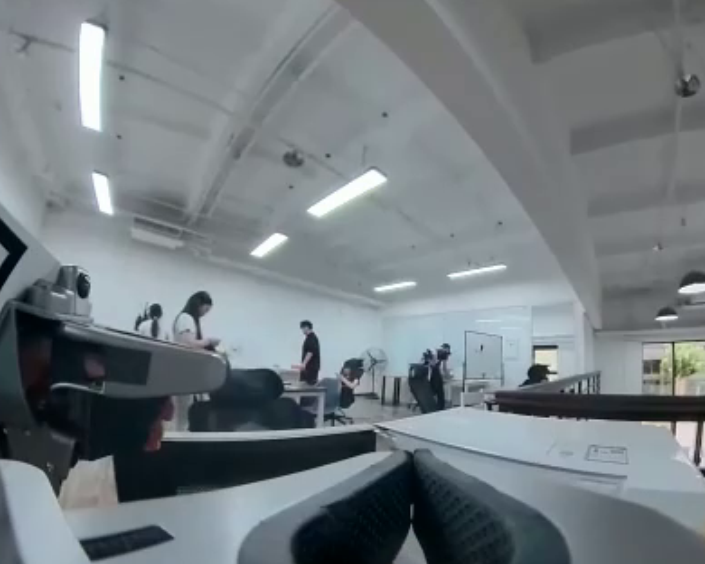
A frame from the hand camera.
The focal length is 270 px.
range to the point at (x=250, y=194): 525 cm
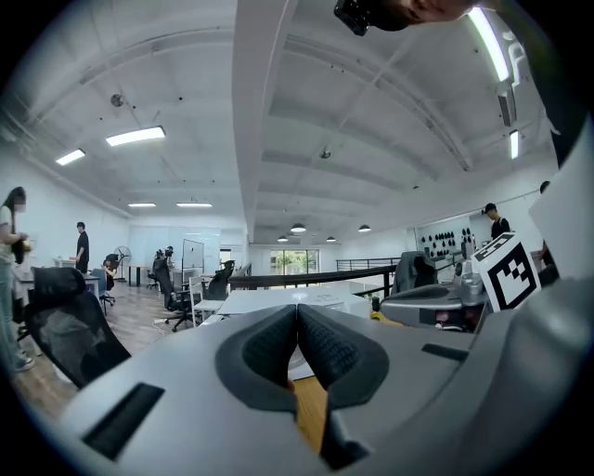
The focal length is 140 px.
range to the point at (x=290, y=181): 510 cm
